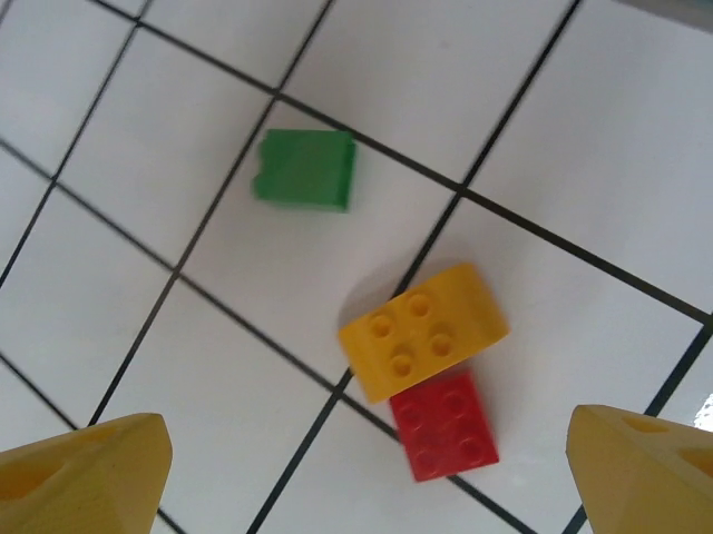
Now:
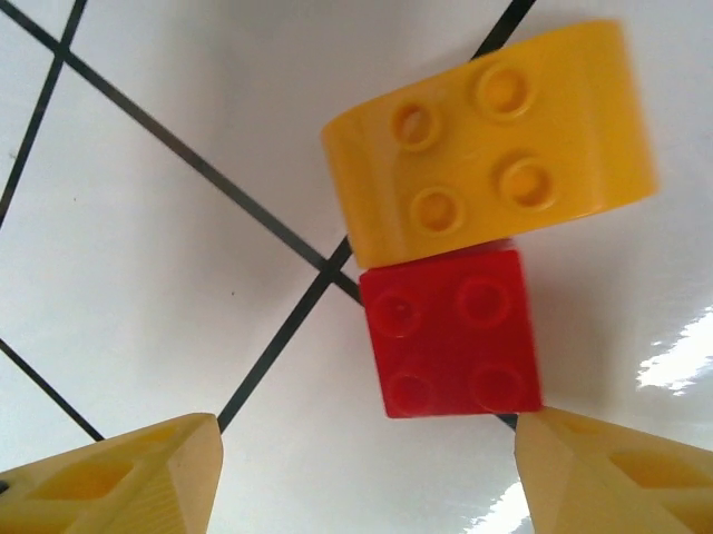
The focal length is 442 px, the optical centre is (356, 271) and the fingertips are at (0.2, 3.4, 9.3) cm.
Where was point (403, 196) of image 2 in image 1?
[383, 362]
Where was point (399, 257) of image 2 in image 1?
[390, 392]
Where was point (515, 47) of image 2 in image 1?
[423, 284]
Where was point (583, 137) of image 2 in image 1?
[464, 319]
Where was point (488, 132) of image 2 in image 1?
[418, 324]
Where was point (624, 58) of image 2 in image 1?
[476, 281]
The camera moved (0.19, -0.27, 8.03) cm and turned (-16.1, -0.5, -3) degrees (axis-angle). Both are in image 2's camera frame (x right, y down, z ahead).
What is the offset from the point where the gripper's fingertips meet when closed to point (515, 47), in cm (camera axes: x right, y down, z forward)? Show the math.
Same point in image 1: (423, 284)
Lens distortion: small
Corrected for the turn = (423, 284) rotated by (16.1, 0.5, 3) degrees = (432, 161)
Shift in y = 161 - 47 = 114 px
Pixels from centre = 161 - 271 = -110 px
Depth = (focal length · move down - pixels from centre · move ahead) / shift = (442 · (-0.27) - (-110) · 8.03) / 114 = (-119.34 - (-883.3)) / 114 = 763.96 / 114 = 6.7 cm
Right of the camera = (x - centre x) · depth / focal length = (515 - 356) · 6.7 / 442 = 2.4 cm
Down from the camera = (y - centre y) · depth / focal length = (47 - 271) · 6.7 / 442 = -3.4 cm
From the fingertips = (right, down, depth) - fingertips = (2.4, -3.4, 6.7) - (0.2, 3.4, 9.3) = (2.2, -6.8, -2.6) cm
Between the fingers? no
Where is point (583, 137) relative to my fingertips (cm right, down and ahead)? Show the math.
Same point in image 1: (464, 319)
Lens distortion: small
Corrected for the turn = (464, 319) rotated by (16.1, 0.5, 3) degrees = (470, 200)
Shift in x = 470 - 583 = -113 px
Pixels from centre = 470 - 356 = 114 px
Depth = (focal length · move right - pixels from centre · move ahead) / shift = (442 · 0.19 - 114 · 8.03) / (-113) = (83.98 - 915.42) / (-113) = -831.44 / (-113) = 7.4 cm
Right of the camera = (x - centre x) · depth / focal length = (583 - 356) · 7.4 / 442 = 3.8 cm
Down from the camera = (y - centre y) · depth / focal length = (137 - 271) · 7.4 / 442 = -2.2 cm
From the fingertips = (right, down, depth) - fingertips = (3.8, -2.2, 7.4) - (0.2, 3.4, 9.3) = (3.6, -5.6, -1.9) cm
Between the fingers? no
